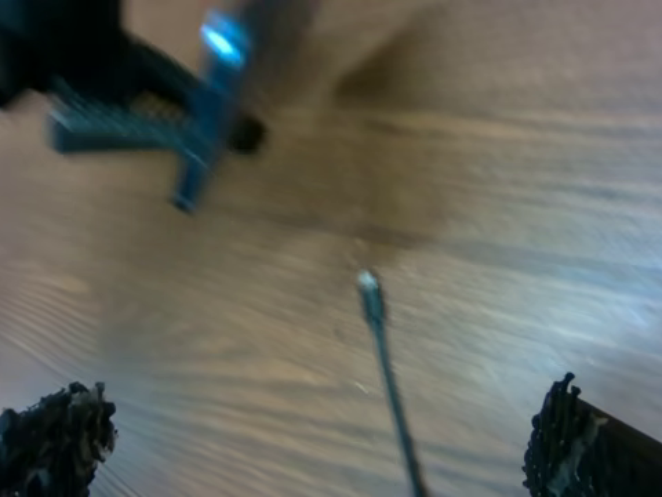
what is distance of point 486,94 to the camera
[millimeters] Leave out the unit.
246
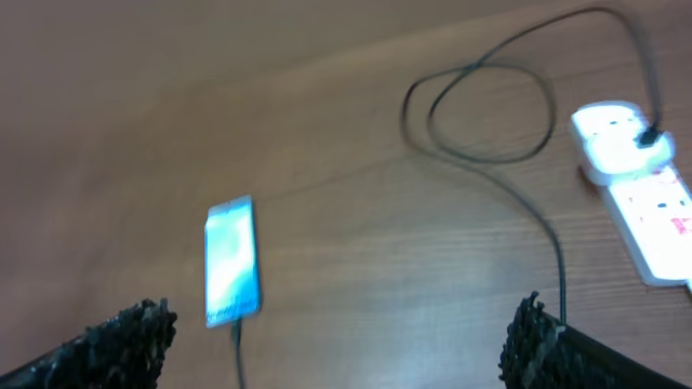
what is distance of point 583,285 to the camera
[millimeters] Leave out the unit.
347
